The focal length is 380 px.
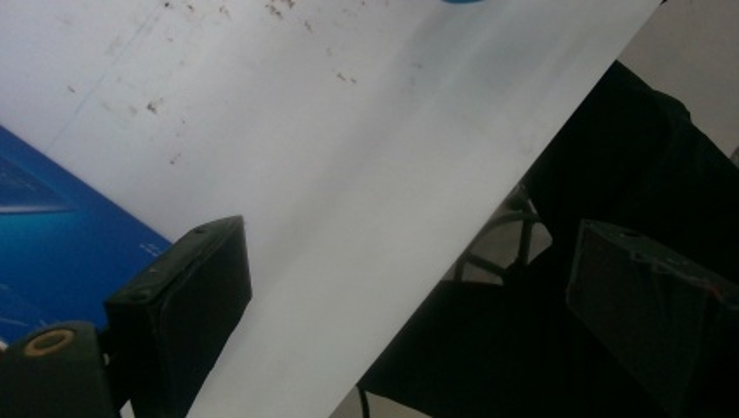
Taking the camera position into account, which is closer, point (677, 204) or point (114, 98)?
point (114, 98)

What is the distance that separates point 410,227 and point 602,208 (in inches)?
9.88

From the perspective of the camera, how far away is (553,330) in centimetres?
41.0

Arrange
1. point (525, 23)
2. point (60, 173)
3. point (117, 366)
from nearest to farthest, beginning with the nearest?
point (117, 366), point (60, 173), point (525, 23)

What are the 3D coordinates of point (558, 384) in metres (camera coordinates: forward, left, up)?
(0.395, -0.198, -0.184)

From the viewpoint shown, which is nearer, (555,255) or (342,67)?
(342,67)

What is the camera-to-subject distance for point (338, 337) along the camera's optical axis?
30.9cm

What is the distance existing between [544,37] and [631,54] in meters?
0.97

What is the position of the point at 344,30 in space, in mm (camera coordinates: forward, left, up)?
(289, 20, 137)

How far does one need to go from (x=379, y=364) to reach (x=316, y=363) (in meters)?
0.14

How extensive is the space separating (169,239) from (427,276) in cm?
20.5

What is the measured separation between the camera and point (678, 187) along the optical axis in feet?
1.29

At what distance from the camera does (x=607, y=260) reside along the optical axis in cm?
8.1

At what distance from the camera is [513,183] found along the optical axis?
0.31 metres

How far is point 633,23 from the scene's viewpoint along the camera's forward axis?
0.31 metres

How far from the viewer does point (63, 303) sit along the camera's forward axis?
164mm

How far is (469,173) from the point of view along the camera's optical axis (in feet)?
1.00
